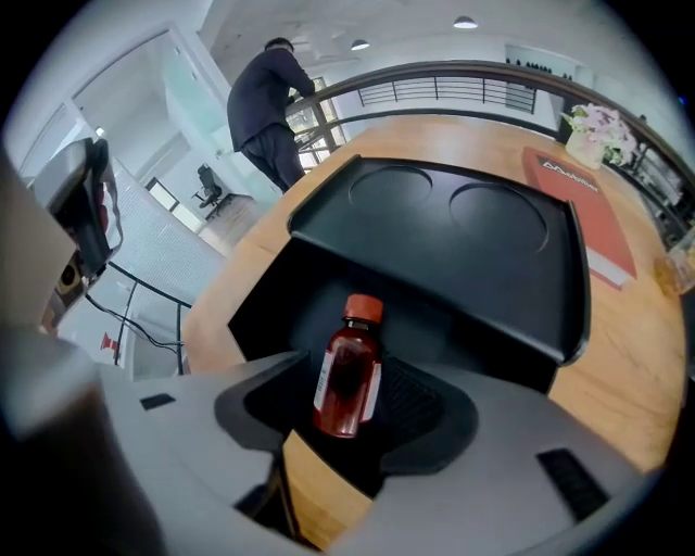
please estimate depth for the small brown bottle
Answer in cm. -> 9.7 centimeters
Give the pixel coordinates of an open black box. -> x=327, y=288
